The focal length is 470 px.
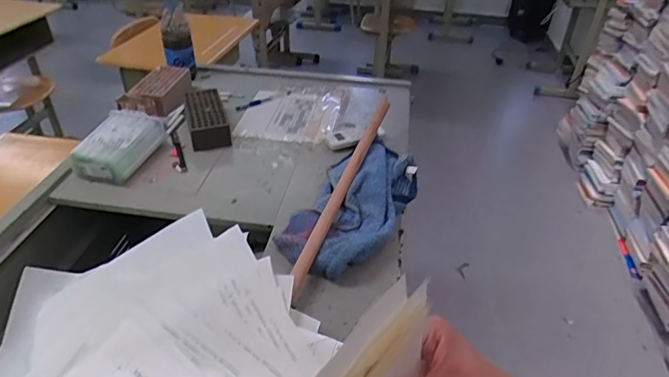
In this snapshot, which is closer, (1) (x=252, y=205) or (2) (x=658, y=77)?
(1) (x=252, y=205)

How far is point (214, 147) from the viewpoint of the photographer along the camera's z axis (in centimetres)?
99.2

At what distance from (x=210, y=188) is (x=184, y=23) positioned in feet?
1.806

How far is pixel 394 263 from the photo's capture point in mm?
733

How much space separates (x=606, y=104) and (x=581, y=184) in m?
0.464

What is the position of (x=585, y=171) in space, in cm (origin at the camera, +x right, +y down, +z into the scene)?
(140.0, -9.3, 262.0)

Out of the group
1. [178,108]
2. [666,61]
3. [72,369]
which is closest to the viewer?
[72,369]

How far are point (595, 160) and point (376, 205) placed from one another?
2253mm

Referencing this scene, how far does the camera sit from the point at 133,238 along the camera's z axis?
47.79 inches

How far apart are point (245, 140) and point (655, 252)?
1.754 meters

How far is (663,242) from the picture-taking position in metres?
1.787

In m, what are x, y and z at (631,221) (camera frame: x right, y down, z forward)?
(1.404, 0.155, 2.215)

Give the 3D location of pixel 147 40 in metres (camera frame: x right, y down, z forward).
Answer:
(-0.684, -0.542, 1.719)

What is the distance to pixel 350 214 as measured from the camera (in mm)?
771

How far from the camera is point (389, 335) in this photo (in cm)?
26.7

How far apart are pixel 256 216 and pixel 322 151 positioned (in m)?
0.249

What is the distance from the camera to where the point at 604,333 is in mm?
1804

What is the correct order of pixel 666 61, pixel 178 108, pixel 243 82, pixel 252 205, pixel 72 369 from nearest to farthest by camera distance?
1. pixel 72 369
2. pixel 252 205
3. pixel 178 108
4. pixel 243 82
5. pixel 666 61

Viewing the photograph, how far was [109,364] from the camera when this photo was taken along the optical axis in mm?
592

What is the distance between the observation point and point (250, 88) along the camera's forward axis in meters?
1.278

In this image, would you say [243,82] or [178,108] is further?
[243,82]

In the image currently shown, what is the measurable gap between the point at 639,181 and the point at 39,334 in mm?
2423
